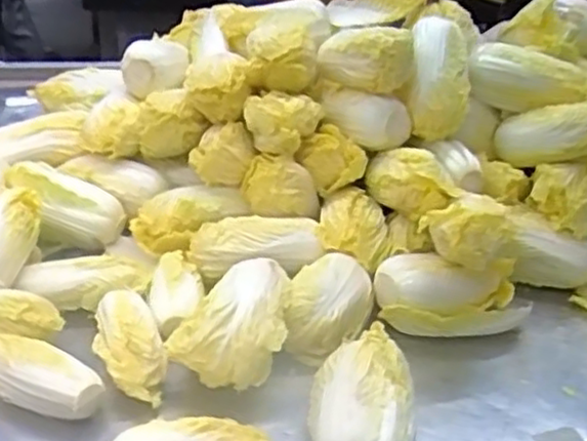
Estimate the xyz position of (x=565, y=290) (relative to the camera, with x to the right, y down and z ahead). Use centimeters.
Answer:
(29.9, 7.7, 79.4)

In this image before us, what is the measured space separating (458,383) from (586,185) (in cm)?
25.8

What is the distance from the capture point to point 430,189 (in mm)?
716

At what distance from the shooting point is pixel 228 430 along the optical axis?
534 millimetres

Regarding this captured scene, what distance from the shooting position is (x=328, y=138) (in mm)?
779

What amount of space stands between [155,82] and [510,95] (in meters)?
0.406

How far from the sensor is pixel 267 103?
748 millimetres

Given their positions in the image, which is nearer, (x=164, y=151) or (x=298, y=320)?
(x=298, y=320)

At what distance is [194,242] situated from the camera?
29.08 inches

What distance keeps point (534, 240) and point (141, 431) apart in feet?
1.533

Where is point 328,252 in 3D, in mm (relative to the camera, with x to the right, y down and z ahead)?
(35, 33, 733)

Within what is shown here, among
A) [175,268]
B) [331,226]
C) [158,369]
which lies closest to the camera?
[158,369]

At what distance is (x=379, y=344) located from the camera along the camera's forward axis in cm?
60.3

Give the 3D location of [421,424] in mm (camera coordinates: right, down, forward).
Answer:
(109, 173, 612)

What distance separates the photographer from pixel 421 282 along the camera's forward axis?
0.695 metres

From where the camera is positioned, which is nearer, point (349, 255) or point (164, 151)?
point (349, 255)

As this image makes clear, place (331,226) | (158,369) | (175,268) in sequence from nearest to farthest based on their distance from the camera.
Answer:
(158,369) → (175,268) → (331,226)

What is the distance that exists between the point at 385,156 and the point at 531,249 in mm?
185

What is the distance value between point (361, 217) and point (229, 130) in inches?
6.69

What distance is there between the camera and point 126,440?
52.2cm

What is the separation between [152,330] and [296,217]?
208 mm

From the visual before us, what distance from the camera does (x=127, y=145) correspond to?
80.9 cm

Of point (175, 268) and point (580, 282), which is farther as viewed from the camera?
point (580, 282)
